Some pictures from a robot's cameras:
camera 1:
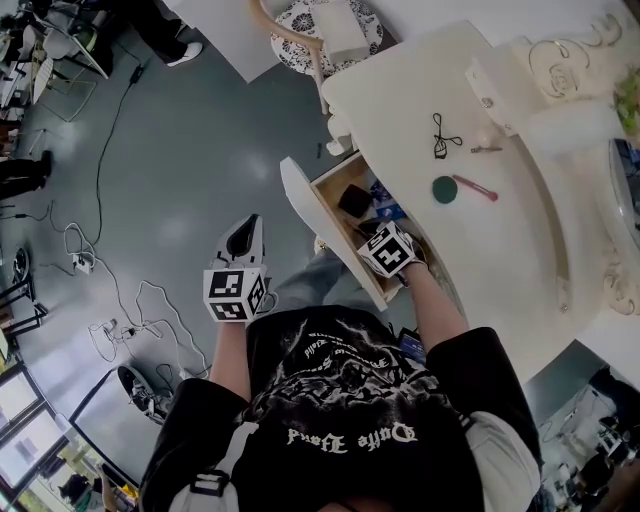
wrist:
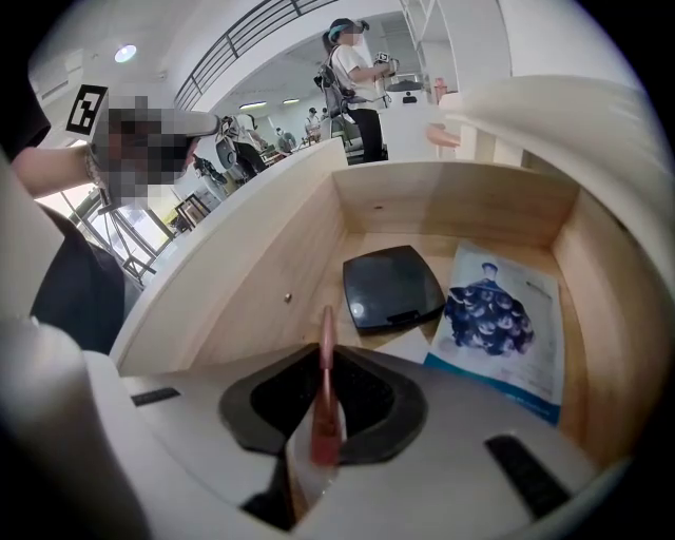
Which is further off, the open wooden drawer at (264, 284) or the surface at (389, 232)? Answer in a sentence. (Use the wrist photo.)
Between the open wooden drawer at (264, 284) and the surface at (389, 232), the one lying at greater depth is the surface at (389, 232).

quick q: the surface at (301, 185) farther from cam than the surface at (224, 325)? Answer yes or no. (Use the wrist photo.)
yes

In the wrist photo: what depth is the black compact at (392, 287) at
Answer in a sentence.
The distance from the camera to the black compact at (392, 287) is 4.3in.

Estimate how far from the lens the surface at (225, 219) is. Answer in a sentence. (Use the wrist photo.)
The surface at (225, 219) sits 2.6in from the camera.

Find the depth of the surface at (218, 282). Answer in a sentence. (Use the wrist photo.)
Seen from the camera, the surface at (218, 282) lies at a depth of 2.5in.

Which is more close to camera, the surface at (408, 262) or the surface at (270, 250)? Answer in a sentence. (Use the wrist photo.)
From the camera's viewpoint, the closer of the surface at (408, 262) and the surface at (270, 250) is the surface at (270, 250).

